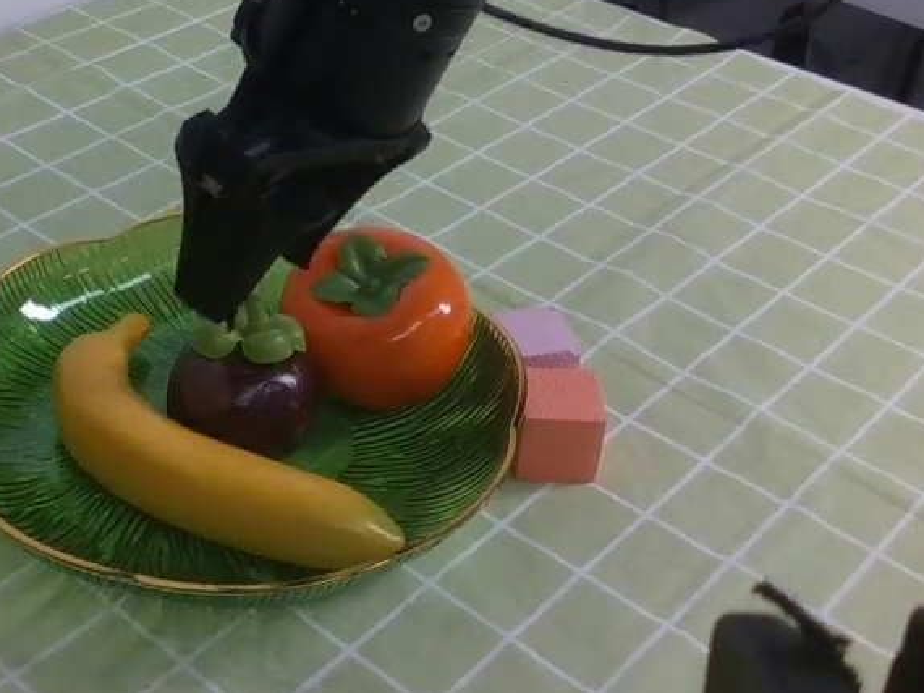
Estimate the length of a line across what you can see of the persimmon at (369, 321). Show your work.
Physical size ≈ 7.1 cm
Opposite edges: (311, 356), (458, 270)
Size in pixels = √((458 - 311)² + (356 - 270)²) = 170 px
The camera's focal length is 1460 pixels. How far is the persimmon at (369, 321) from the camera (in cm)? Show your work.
Distance from the camera = focal length · physical size / size in pixels = 1460 · 7.1 / 170 = 61.0 cm
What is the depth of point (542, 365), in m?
0.607
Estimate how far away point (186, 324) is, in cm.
66.0
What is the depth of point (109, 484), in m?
0.575
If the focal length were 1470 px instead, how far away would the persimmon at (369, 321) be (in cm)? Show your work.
Distance from the camera = focal length · physical size / size in pixels = 1470 · 7.1 / 170 = 61.4 cm
